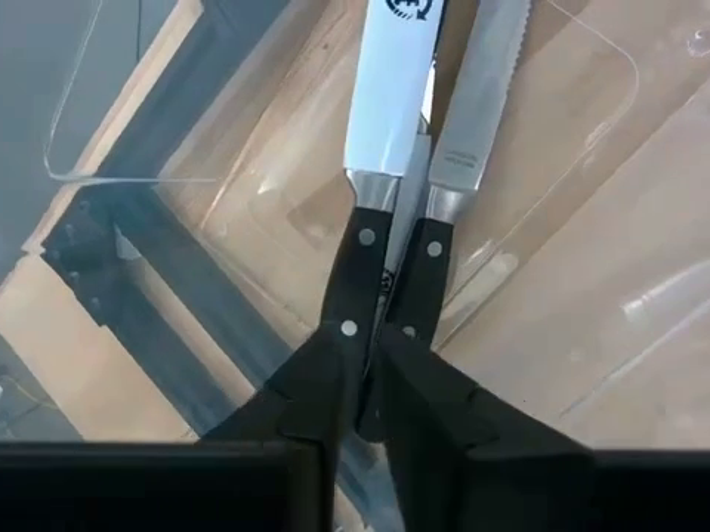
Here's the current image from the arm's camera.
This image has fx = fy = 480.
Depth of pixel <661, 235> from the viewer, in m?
About 0.195 meters.
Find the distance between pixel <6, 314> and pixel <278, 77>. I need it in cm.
roughly 25.4 centimeters
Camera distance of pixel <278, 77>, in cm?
I'd say 22.4 centimeters.
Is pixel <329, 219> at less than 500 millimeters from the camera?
yes
